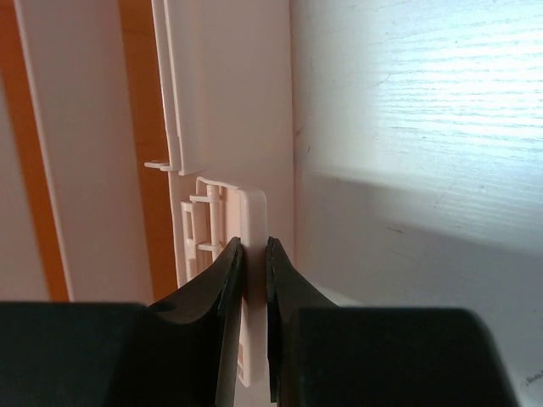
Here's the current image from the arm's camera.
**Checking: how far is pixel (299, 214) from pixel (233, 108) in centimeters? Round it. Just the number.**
9

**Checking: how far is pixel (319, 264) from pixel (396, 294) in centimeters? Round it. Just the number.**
6

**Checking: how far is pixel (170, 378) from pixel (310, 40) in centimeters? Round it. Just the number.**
22

